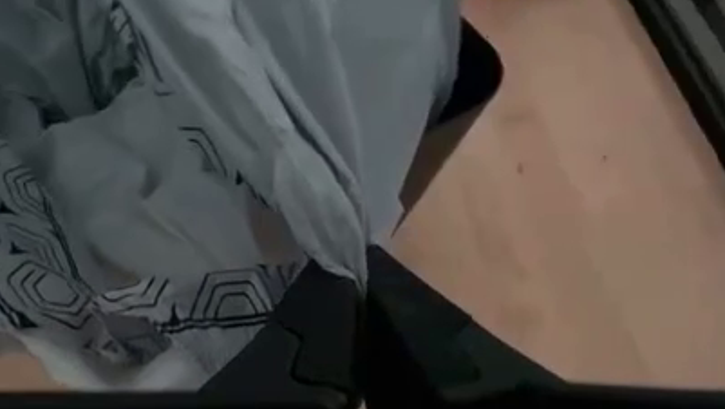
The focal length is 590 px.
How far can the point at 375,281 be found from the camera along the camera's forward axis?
8.7 centimetres

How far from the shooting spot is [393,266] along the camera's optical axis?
3.63 inches

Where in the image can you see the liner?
(122, 107)

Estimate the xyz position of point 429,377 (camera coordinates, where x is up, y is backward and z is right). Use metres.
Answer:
(-0.017, -0.062, 0.006)

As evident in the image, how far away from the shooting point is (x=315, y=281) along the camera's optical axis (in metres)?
0.085

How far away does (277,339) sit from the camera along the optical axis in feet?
0.222

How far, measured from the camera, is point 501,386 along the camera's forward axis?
60 millimetres

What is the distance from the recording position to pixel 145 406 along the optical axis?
34 mm

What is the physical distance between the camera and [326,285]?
0.084 m

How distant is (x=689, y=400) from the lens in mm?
38
